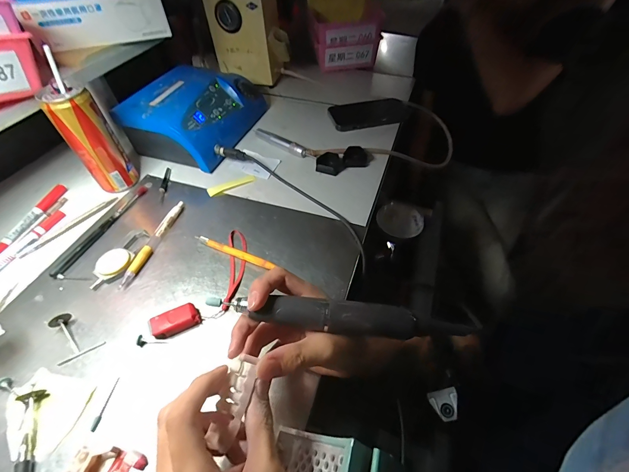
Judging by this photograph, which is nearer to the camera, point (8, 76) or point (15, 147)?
point (8, 76)

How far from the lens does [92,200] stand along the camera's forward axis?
17.79 inches

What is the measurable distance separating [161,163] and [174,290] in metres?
0.264

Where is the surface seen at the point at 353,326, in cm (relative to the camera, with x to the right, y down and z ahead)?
(3.2, 7.3, 24.1)

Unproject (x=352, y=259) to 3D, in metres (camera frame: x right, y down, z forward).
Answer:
(0.048, 0.030, 0.375)

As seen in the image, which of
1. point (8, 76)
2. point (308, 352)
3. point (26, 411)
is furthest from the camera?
point (8, 76)

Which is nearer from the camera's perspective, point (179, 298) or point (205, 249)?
point (179, 298)

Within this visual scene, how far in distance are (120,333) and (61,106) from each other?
282 mm

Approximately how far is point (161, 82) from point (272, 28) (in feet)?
0.813

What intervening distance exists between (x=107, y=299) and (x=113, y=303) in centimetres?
1.0

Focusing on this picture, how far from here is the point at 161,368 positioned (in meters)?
0.292

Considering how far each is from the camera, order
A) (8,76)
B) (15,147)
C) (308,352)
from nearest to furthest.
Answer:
(308,352) → (8,76) → (15,147)

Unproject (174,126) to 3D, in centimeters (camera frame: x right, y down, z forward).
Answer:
(-20.7, -16.2, 44.5)

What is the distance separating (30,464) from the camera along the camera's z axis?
24.1 cm

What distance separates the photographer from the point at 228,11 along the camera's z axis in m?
0.584

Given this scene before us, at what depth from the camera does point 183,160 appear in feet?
1.625

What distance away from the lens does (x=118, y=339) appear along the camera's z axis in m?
0.310

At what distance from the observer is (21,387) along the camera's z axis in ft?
0.919

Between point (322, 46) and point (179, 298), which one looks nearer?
point (179, 298)

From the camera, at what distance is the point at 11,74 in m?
0.343

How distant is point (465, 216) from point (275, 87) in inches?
22.16

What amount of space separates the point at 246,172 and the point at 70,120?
0.229 metres

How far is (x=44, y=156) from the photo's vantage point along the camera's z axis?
19.79 inches
